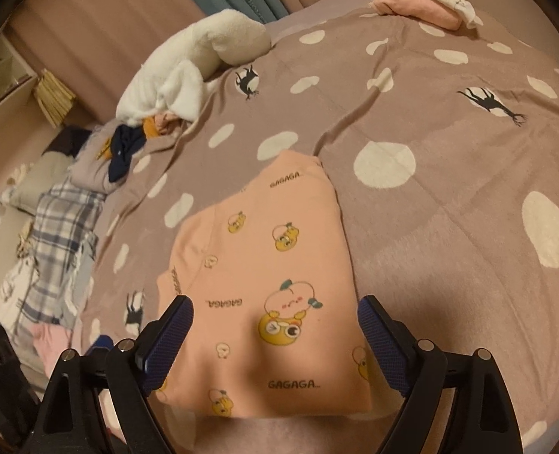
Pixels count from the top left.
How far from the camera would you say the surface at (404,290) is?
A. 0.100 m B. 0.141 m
B.
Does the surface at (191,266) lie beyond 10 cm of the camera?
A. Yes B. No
A.
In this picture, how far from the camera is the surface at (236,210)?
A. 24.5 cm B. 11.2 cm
A.
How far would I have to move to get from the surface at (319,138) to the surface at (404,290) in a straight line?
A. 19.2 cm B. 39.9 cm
A.
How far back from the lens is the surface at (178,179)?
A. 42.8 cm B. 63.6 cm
A.
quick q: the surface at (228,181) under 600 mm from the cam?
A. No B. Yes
B.
